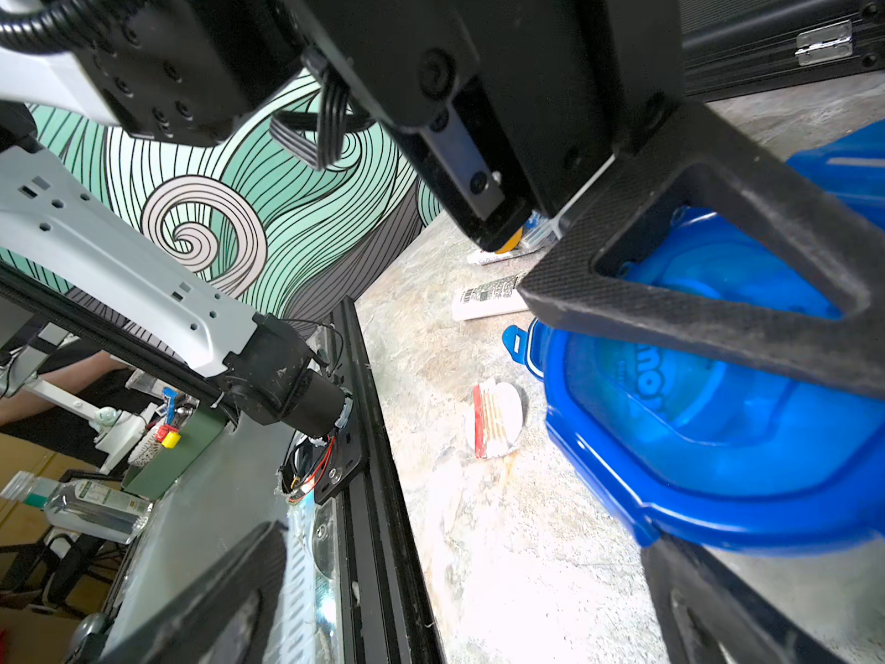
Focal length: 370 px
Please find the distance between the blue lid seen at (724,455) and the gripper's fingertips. Around 6.5 cm.
